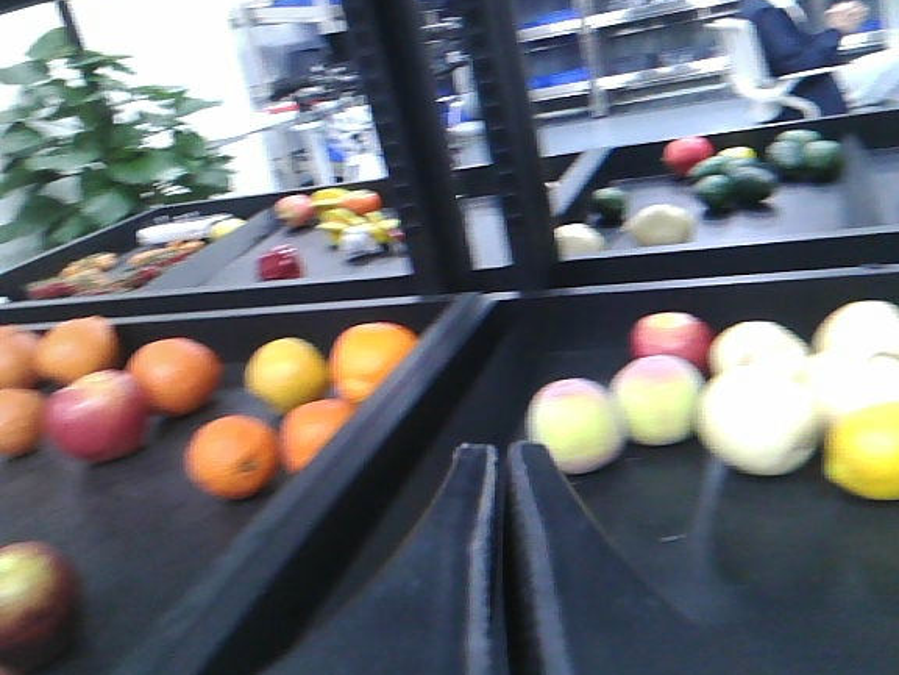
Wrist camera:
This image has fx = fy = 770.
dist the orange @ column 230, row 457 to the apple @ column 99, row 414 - 21.7 cm.
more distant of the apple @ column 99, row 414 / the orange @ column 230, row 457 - The apple.
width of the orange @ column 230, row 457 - 8.1 cm.
